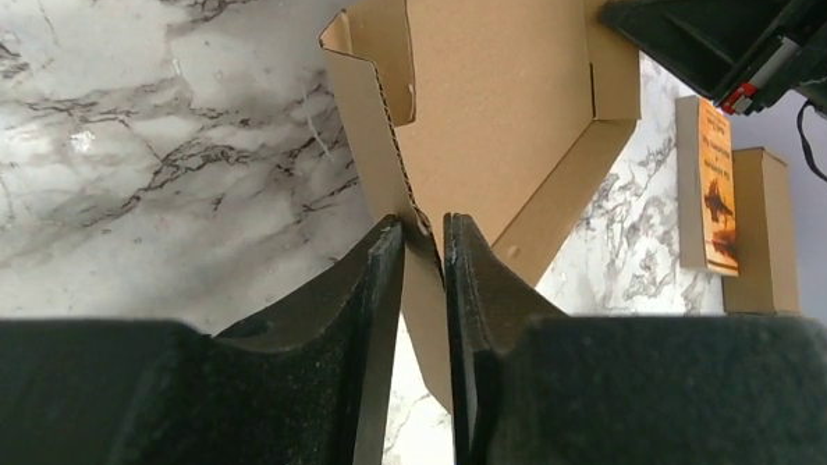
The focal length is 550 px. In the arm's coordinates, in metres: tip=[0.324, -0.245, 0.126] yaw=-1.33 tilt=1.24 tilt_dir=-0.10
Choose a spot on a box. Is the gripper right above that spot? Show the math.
Box: at (487, 95)
Where the gripper would land: (243, 245)
Offset right in the image ≈ 0.076 m
Offset up in the image ≈ 0.066 m
Image right, in the arm's axes = (cos(yaw), sin(yaw)) = (cos(-1.33), sin(-1.33)) = (0.238, -0.971)
Image up, in the arm's axes = (-sin(yaw), cos(yaw)) = (0.971, 0.238)
Move = offset right × image right + offset up × image up = 0.076 × (0.238, -0.971) + 0.066 × (0.971, 0.238) = (0.082, -0.058) m
Target = tip + move = (0.324, -0.245) + (0.082, -0.058) = (0.406, -0.303) m
Distance to move = √(0.082² + (-0.058)²) = 0.100 m
Lined up (within 0.02 m)? 0.100 ≥ 0.02, so no
